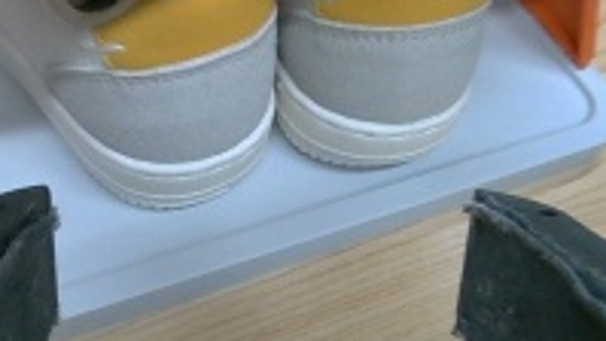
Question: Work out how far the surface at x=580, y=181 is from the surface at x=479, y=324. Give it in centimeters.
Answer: Just about 15.3 centimeters.

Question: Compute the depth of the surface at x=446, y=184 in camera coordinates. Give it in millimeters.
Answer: Somewhere near 213 millimeters.

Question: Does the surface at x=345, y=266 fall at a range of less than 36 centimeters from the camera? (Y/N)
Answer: Y

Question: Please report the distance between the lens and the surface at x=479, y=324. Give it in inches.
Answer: It's about 3.9 inches away.

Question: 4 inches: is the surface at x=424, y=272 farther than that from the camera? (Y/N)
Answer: Y

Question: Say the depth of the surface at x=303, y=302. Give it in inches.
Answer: Depth: 7.4 inches.

